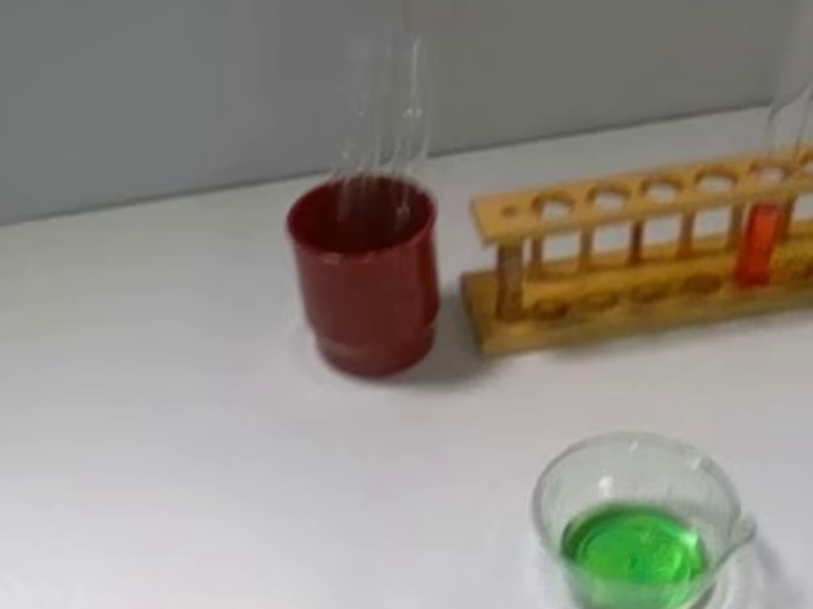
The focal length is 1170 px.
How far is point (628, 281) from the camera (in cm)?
65.4
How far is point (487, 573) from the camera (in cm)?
53.7
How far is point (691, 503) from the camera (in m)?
0.544
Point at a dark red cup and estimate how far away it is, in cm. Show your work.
Position in the image: (359, 224)
Edge pixels: (358, 177), (369, 375)
Span in pixels = sqrt((369 - 358)^2 + (375 - 177)^2) = 198 px
Physical span: about 11.0 cm
Depth = focal length * physical span / span in pixels = 1170 * 11.0 / 198 = 65.0 cm
